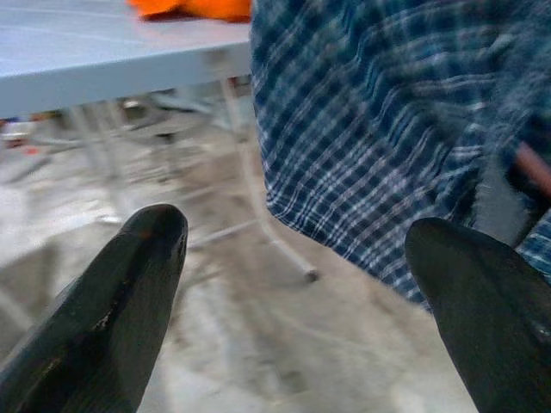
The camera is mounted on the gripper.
[request] Estimate the true distance between pixel (256, 373) and pixel (114, 75). (in m) Answer in a sentence.
[reply] It comes to 0.722 m.
[request] pixel (226, 375) further than 1 m from cam
(Y/N)
[reply] N
[request] Could you work out the distance between pixel (255, 298) and pixel (195, 380) in m? Tell me briefly.
[reply] About 0.258 m.
[request] Please compare pixel (114, 75) and pixel (255, 298) and say which is nearer to the camera. Answer in a sentence.
[reply] The closer one is pixel (114, 75).
[request] What's the distance between pixel (485, 326) and pixel (226, 375) in m? Tell me briefly.
[reply] About 0.881 m apart.
[request] Estimate the camera's range to pixel (485, 326). (in m) Answer in a sentence.
[reply] That's 0.069 m.
[request] Which is the more distant of pixel (195, 380) and pixel (77, 283)? Tell me briefly.
[reply] Pixel (195, 380), I'd say.
[request] How far away from the viewer does pixel (256, 373) sit in m? Tell me briefly.
[reply] About 0.844 m.
